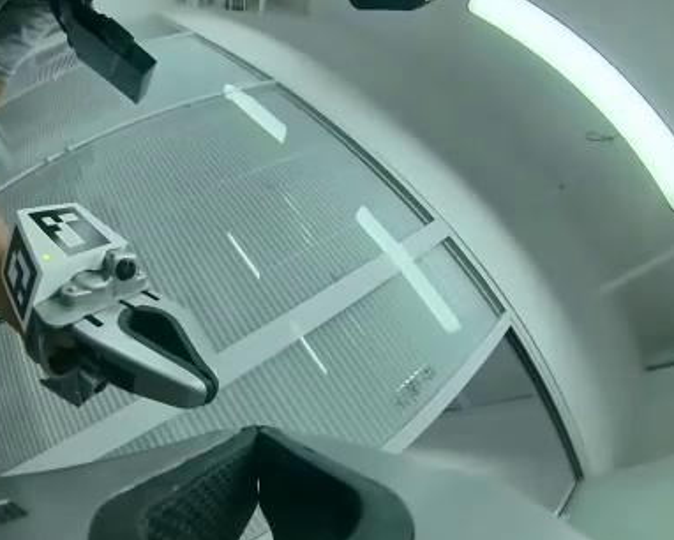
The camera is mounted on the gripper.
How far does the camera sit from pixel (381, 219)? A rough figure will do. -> About 121 cm.
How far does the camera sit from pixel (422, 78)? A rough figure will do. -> About 209 cm.
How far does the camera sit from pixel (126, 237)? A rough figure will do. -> About 78 cm.
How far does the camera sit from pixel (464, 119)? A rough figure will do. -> About 190 cm.
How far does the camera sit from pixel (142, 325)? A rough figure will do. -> About 18 cm.
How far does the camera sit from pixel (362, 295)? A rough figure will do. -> About 97 cm.
